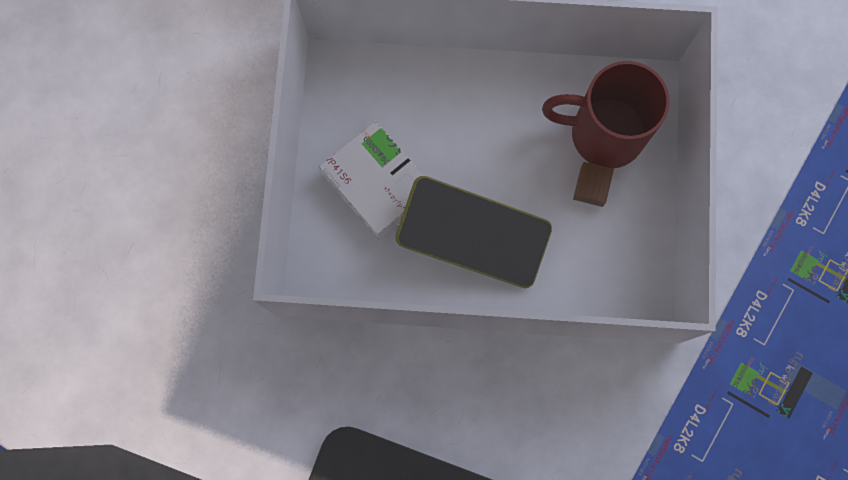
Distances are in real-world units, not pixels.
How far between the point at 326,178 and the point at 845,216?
3.894 feet

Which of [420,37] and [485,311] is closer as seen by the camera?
[485,311]

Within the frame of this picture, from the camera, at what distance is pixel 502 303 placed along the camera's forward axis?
928 mm

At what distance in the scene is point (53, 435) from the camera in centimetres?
91.1

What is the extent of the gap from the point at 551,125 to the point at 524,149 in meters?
0.04

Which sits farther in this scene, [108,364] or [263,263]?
[108,364]

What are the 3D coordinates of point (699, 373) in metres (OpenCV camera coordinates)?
(0.497, 0.241, 1.687)

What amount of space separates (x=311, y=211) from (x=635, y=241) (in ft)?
1.08

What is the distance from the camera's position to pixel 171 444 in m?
0.91

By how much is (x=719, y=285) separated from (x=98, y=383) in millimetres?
622

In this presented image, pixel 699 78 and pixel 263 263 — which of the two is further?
pixel 699 78

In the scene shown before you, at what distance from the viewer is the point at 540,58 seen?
3.211 ft

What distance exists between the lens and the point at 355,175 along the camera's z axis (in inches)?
36.49

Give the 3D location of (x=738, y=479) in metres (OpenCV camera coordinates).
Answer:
(0.554, 0.422, 1.649)

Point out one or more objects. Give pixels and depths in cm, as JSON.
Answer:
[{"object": "block", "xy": [593, 184], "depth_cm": 93.1}, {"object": "box", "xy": [372, 178], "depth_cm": 92.6}]

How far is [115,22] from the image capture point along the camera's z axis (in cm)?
99.5

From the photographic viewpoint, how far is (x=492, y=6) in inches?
34.70

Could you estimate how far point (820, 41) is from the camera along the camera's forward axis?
0.98m
